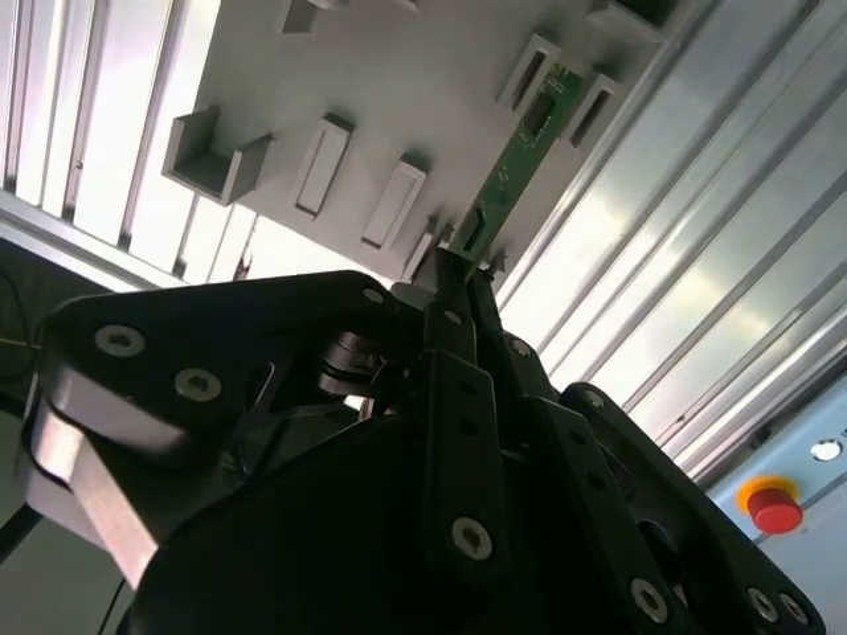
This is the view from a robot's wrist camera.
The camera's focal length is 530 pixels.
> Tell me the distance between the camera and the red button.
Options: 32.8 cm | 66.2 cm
32.8 cm
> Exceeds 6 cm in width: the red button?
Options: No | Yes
No
